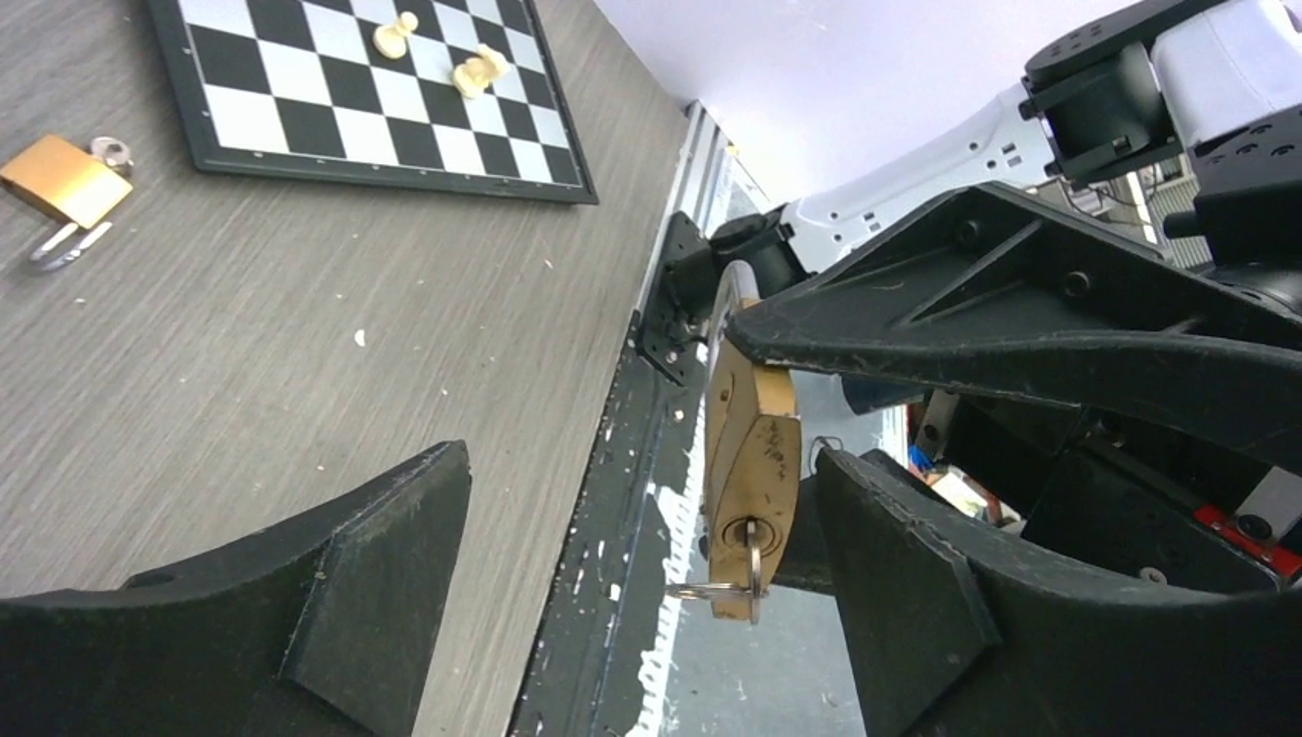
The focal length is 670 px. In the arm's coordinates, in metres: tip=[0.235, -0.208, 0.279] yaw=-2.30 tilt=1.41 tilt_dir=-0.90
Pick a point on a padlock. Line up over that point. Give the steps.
Padlock: at (65, 180)
Going straight down, the gripper lands at: (237, 585)
Gap right in the image ≈ -0.120 m
Gap up in the image ≈ 0.161 m
Image right, in the arm's axes = (cos(yaw), sin(yaw)) = (cos(-2.30), sin(-2.30)) = (-0.666, -0.746)
Image up, in the arm's axes = (-sin(yaw), cos(yaw)) = (0.746, -0.666)
Move = gap right · image right + gap up · image up = -0.120 · (-0.666, -0.746) + 0.161 · (0.746, -0.666) = (0.200, -0.018) m
Target = tip + move = (0.235, -0.208) + (0.200, -0.018) = (0.435, -0.226) m
Length of the move = √(0.200² + (-0.018)²) = 0.201 m
Already lined up (within 0.02 m)? 0.201 ≥ 0.02, so no
